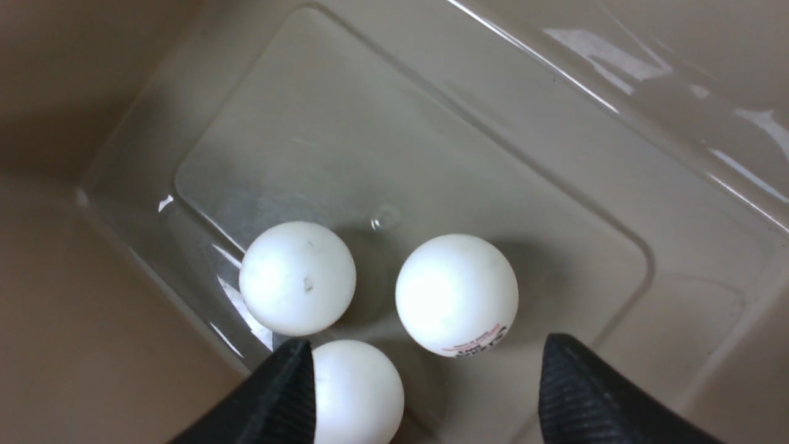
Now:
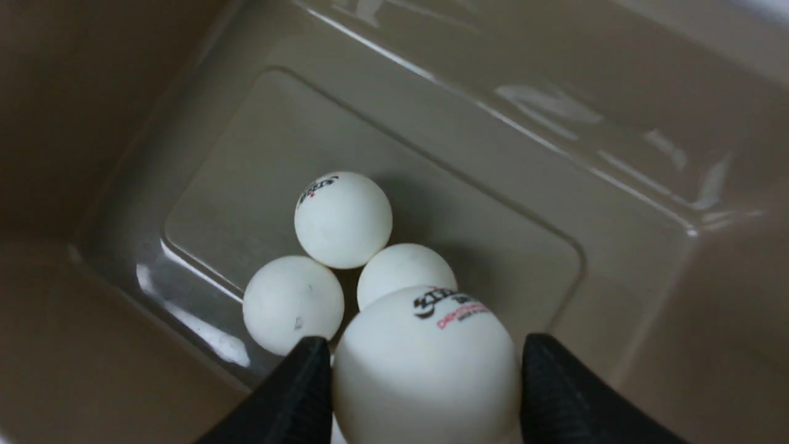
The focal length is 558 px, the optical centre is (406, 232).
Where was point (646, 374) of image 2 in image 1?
[716, 419]
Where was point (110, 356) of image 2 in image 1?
[91, 313]
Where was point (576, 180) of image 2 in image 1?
[655, 165]
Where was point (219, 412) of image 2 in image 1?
[202, 389]
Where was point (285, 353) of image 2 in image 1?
[277, 334]
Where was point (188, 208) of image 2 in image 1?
[201, 157]
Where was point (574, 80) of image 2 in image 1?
[668, 33]
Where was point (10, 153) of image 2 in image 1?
[9, 79]
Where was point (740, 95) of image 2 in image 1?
out of view
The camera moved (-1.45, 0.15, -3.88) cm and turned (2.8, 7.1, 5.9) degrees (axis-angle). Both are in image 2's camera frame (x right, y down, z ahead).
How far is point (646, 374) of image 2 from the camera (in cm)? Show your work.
Same point in image 1: (716, 419)
Lens distortion: small
Corrected for the turn = (716, 419) rotated by (-2.8, -7.1, -5.9) degrees = (653, 409)
Parallax in y = 409 - 374 = 35 px
Pixels from centre = 409 - 232 = 177 px
Depth = (focal length · move down - pixels from centre · move ahead) / parallax = (558 · 0.15 - 177 · (-3.88)) / 35 = (83.7 - (-686.76)) / 35 = 770.46 / 35 = 22.0 cm
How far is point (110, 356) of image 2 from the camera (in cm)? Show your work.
Same point in image 1: (91, 313)
Lens distortion: small
Corrected for the turn = (91, 313) rotated by (-2.8, -7.1, -5.9) degrees = (1, 388)
Parallax in x = 1 - 110 = -109 px
Pixels from centre = 1 - 406 = -405 px
Depth = (focal length · move right - pixels from centre · move ahead) / parallax = (558 · (-1.45) - (-405) · (-3.88)) / (-109) = (-809.1 - 1571.4) / (-109) = -2380.5 / (-109) = 21.8 cm
